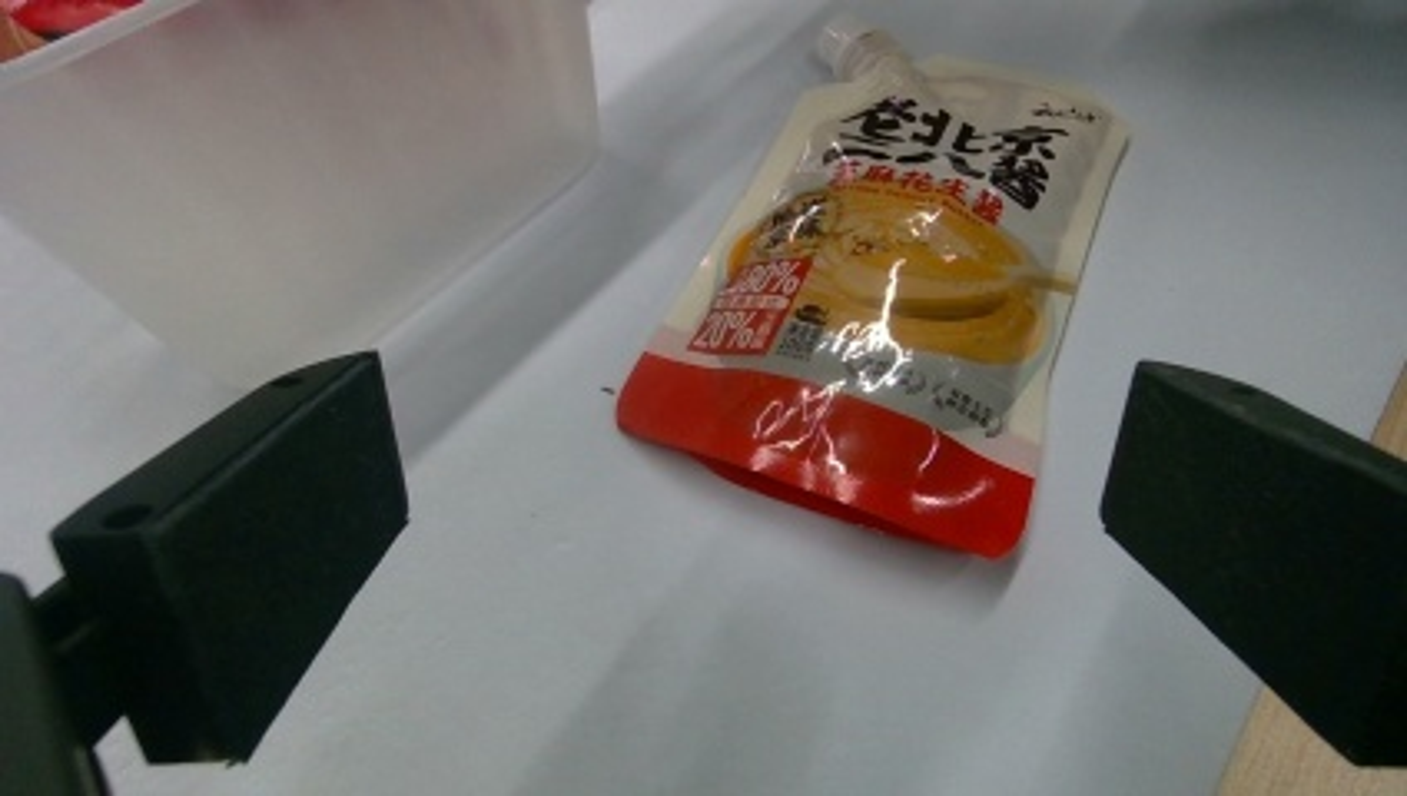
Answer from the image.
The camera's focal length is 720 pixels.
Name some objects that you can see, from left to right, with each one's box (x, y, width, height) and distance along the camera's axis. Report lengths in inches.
white plastic bin: [0, 0, 597, 385]; 5.7 in
sauce pouch: [617, 17, 511, 540]; 6.2 in

